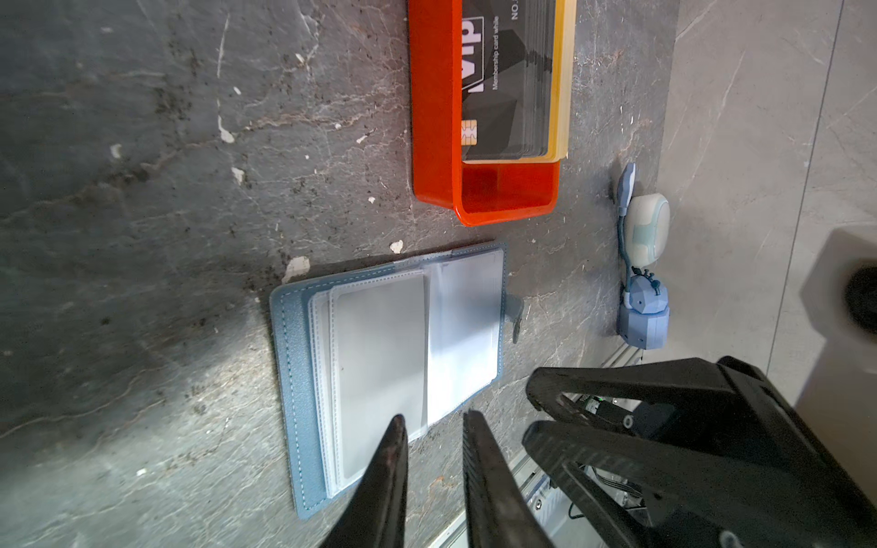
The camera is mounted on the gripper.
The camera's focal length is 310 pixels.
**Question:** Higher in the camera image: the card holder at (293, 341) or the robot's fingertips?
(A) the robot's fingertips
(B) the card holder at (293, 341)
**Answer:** (B)

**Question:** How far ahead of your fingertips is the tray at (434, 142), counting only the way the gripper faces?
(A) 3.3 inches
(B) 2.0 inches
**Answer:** (A)

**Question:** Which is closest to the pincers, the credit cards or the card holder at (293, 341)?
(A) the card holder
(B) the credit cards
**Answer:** (A)

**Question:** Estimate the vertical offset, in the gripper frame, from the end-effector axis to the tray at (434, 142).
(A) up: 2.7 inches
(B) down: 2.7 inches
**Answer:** (A)

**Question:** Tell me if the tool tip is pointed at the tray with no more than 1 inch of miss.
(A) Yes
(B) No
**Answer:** (B)

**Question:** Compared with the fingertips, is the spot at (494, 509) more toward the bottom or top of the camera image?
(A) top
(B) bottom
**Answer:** (B)

